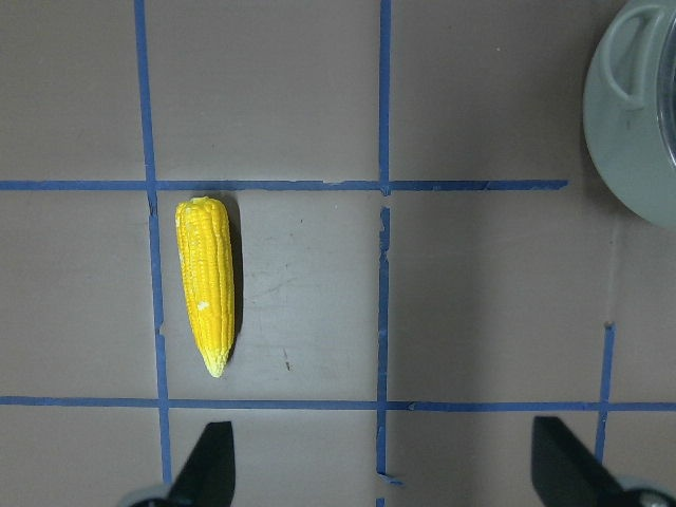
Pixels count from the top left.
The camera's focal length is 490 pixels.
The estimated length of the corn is 187 mm.
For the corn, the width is 48 mm.
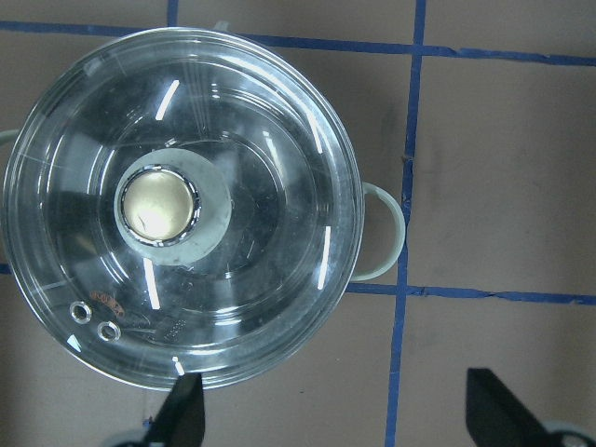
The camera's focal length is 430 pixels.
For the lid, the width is 241 mm.
